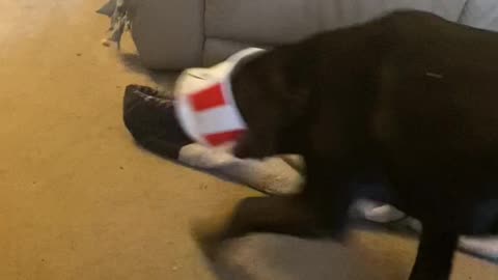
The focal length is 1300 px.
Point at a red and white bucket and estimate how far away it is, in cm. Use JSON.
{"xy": [211, 103], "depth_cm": 272.3}
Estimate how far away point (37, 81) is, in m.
3.652
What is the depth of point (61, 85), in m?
3.637
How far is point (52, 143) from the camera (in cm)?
340.9
